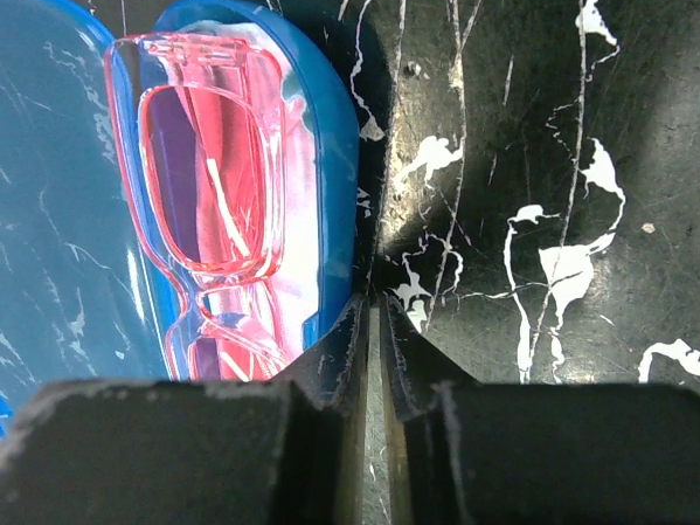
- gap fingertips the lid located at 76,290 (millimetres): 153
